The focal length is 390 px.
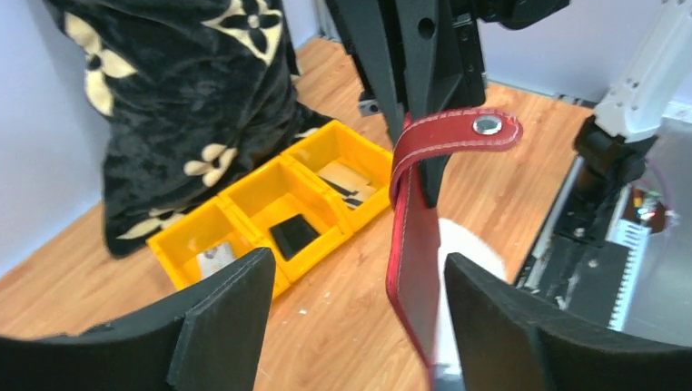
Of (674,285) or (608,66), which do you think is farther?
(608,66)

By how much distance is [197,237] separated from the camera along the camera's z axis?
2.021 feet

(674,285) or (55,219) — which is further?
(55,219)

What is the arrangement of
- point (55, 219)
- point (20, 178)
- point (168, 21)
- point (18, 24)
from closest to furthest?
1. point (168, 21)
2. point (18, 24)
3. point (20, 178)
4. point (55, 219)

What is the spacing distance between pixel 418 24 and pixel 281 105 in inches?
21.22

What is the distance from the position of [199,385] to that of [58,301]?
687 mm

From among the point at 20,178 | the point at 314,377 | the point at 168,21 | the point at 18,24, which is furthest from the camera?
the point at 20,178

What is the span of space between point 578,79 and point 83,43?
0.900 meters

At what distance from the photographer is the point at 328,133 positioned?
693 mm

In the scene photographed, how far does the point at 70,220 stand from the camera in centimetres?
73.3

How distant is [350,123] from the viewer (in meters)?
0.804

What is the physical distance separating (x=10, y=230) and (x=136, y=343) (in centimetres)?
80.1

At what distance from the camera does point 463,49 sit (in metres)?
0.208

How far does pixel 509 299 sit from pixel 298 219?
22.42 inches

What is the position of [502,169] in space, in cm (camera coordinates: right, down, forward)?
(27.0, -4.5, 67.1)

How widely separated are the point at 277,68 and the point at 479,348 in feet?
2.099

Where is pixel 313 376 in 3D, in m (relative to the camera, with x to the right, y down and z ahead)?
(-0.041, 0.229, 0.487)

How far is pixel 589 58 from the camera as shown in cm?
76.2

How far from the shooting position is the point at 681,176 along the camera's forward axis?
613 mm

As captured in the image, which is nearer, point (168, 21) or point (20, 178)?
point (168, 21)

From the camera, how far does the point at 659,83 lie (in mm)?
432

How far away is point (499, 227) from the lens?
595 mm

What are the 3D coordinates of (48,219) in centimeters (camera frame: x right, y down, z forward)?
(-53.0, 4.4, 70.3)
